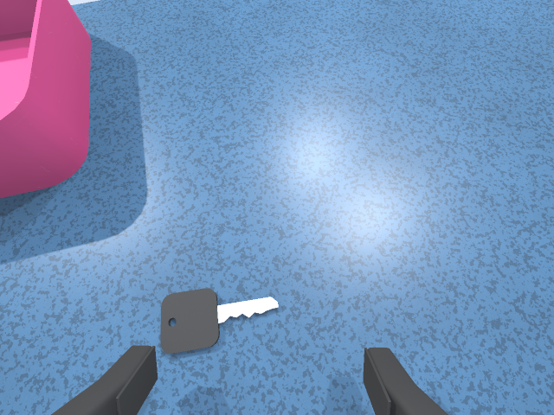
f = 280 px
gripper pushed 0.05 m where it points... still short of the key at (201, 318)? Reply YES or NO.

NO.

How far ahead along the tool axis is the spot at pixel (434, 177) from the TCP? A rough figure will do. Tell me briefly.

Around 0.08 m forward.

Estimate the sideways and vertical offset of the key at (201, 318) from the gripper's line of sight. A rough figure will do. Answer in a sentence.

That's 0.03 m to the left and 0.00 m up.

In this image, is the spot at pixel (196, 12) less than 0.1 m from the tips of the fingers? Reply YES or NO.

NO.

From fingertips to the spot at pixel (34, 109), what's the distance? A rough figure will do. Tell me briefly.

About 0.17 m straight-line.

